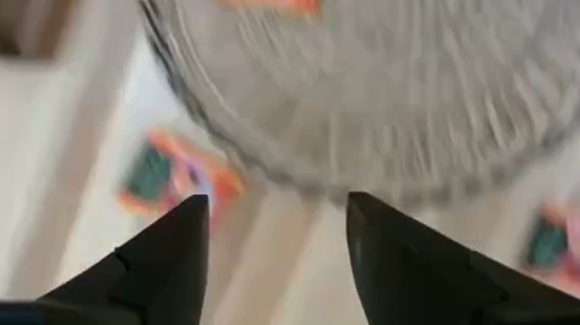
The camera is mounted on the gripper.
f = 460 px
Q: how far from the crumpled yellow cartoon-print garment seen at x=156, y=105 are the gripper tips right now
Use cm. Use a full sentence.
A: This image doesn't seem to have a crumpled yellow cartoon-print garment in it.
Q: Left/right offset of the red packet seen at x=179, y=173 with respect to the end effector, in cm? Use a full sentence.
A: Measured sideways from the fingers, the position of the red packet seen at x=179, y=173 is 5.5 cm to the left.
